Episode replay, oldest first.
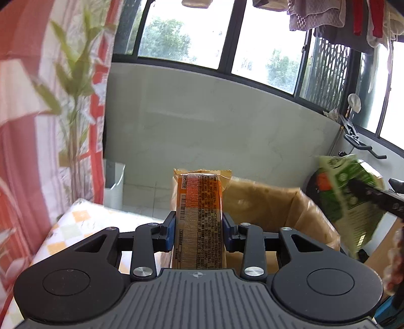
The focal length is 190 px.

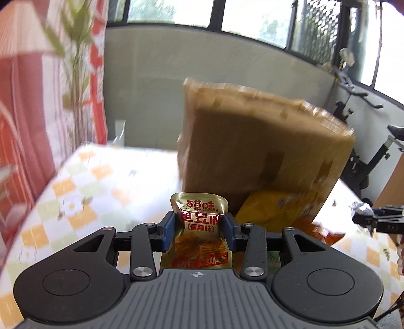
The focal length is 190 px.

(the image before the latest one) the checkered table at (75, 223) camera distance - 0.44 metres.
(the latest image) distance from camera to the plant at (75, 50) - 0.39 metres.
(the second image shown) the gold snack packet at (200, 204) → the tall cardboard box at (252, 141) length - 0.14 metres.
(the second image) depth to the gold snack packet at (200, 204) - 0.14 metres.
